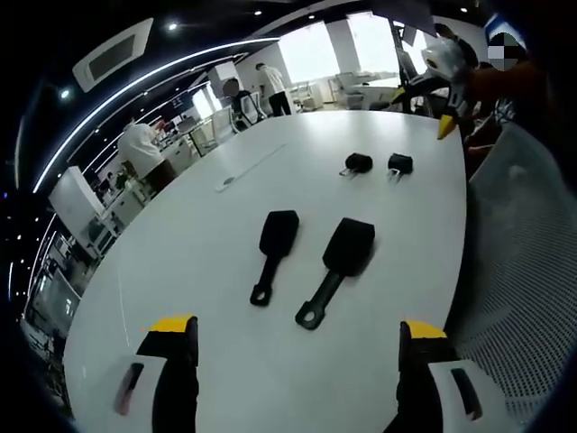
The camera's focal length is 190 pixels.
nearer item, the point at (317, 299) vs the point at (435, 207): point at (317, 299)
sensor-to-point at (226, 110) distance (m): 2.277
depth offset the point at (322, 96) relative to the point at (164, 259) (m): 3.166
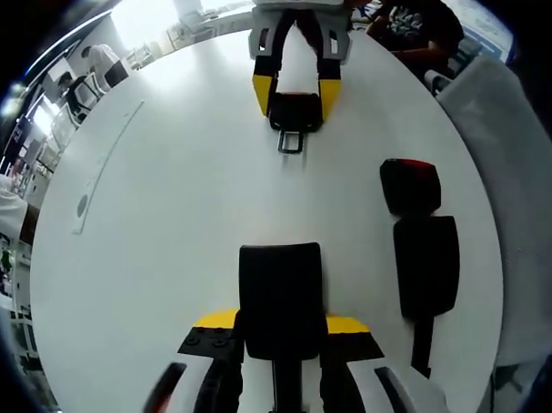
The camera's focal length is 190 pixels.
nearer item, the point at (281, 159) vs the point at (404, 325): point at (404, 325)
sensor-to-point at (259, 63) distance (m): 0.154
depth offset the point at (366, 125) relative to the point at (180, 368) (m): 0.135
